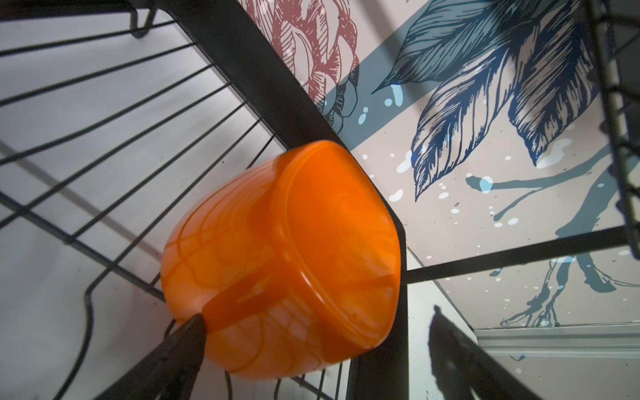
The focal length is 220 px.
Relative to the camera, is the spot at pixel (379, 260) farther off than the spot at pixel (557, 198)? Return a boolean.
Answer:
False
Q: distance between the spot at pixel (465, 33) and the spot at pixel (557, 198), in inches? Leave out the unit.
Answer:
10.7
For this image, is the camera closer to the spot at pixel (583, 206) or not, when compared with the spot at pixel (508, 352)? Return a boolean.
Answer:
True
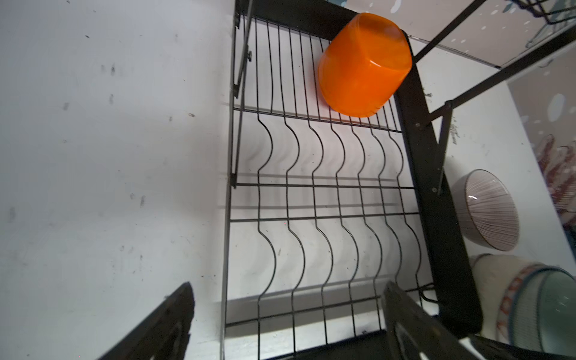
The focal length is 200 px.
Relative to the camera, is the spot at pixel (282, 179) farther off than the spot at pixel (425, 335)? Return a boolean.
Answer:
True
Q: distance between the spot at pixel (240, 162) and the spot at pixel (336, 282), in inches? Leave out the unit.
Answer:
7.1
